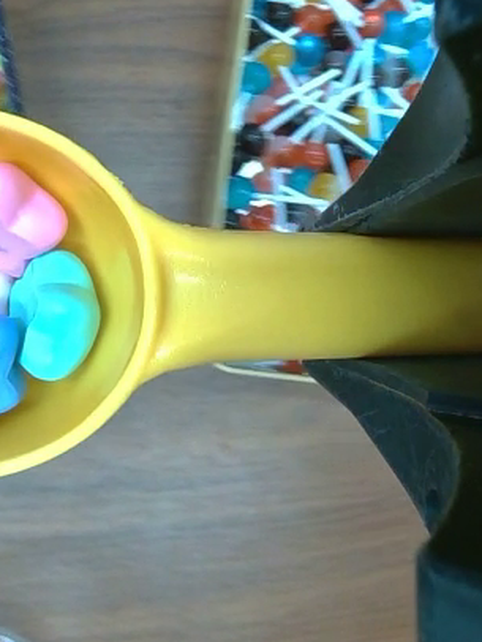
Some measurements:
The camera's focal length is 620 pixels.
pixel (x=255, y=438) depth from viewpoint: 27.7 cm
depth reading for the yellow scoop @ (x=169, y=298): 9.5 cm
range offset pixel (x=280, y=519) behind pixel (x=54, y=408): 17.7 cm
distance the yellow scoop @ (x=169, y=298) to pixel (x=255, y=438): 19.1 cm
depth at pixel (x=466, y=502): 4.3 cm
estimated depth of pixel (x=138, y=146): 26.5 cm
